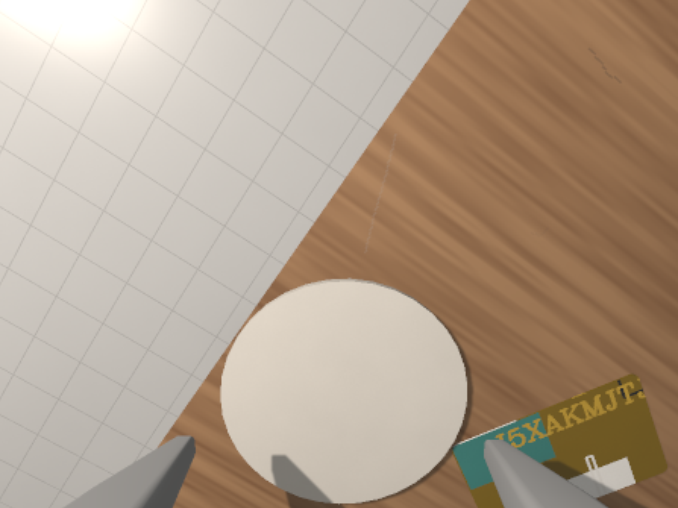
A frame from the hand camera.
The distance between the lens and the coaster at (343,391) is 171 millimeters.
Pixel (539,384) sits 177 millimeters from the camera.
In the real scene, the coaster at (343,391) and the card at (574,445) are separated by 107 millimeters, point to point.
The distance between the lens and pixel (223,442) is 179 millimeters.
The estimated depth of the card at (574,445) from the camera is 183 millimeters.
